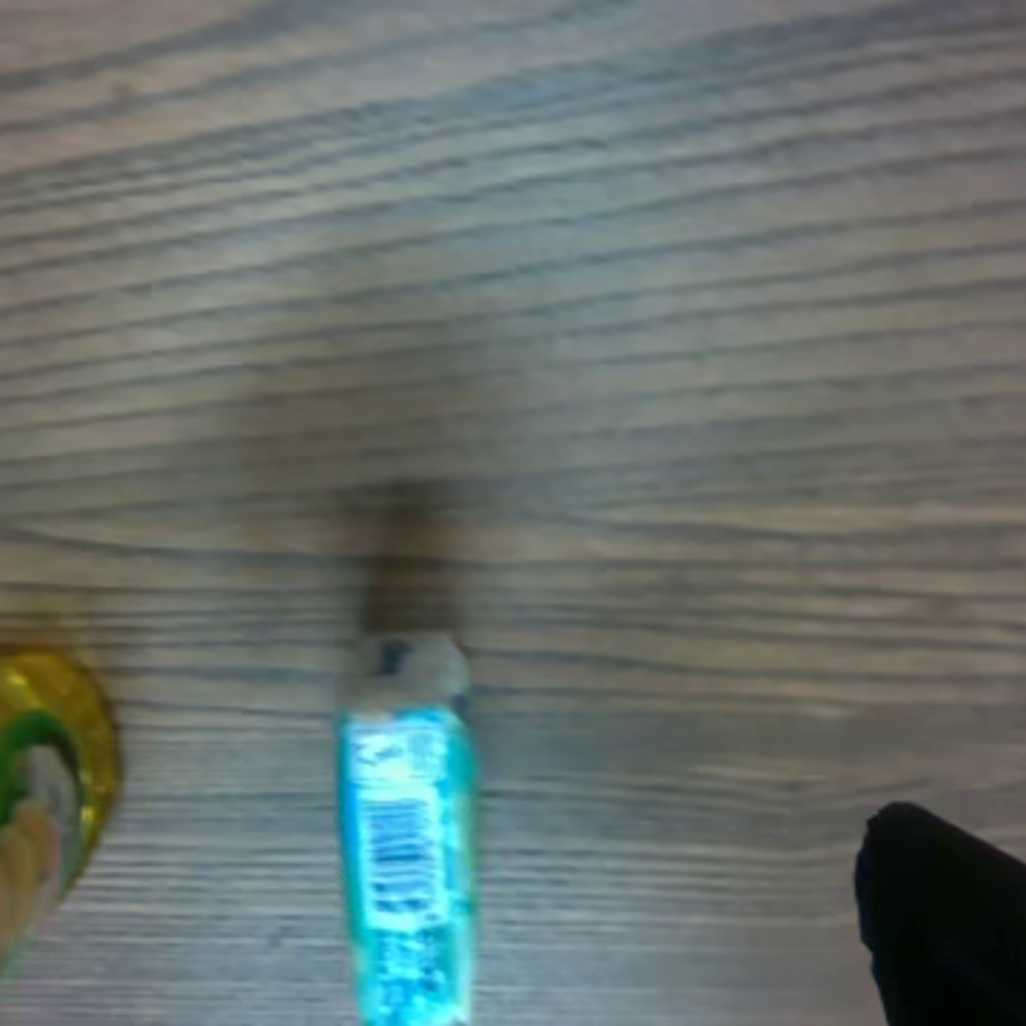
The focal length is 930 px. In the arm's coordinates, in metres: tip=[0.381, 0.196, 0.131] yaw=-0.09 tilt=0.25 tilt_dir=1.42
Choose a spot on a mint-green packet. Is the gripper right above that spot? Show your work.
Mint-green packet: pixel (403, 731)
Going straight down, the gripper lands at: (411, 554)
Error right in the image ≈ -0.002 m
Error up in the image ≈ -0.023 m
Image right, in the arm's axes = (cos(yaw), sin(yaw)) = (cos(-0.09), sin(-0.09)) = (0.996, -0.090)
Image up, in the arm's axes = (-sin(yaw), cos(yaw)) = (0.090, 0.996)
Move = error right × image right + error up × image up = -0.002 × (0.996, -0.090) + (-0.023) × (0.090, 0.996) = (-0.004, -0.023) m
New position = tip + move = (0.381, 0.196) + (-0.004, -0.023) = (0.377, 0.173) m
Length of the move = √((-0.004)² + (-0.023)²) = 0.023 m
Lined up (within 0.02 m)? 0.023 ≥ 0.02, so no
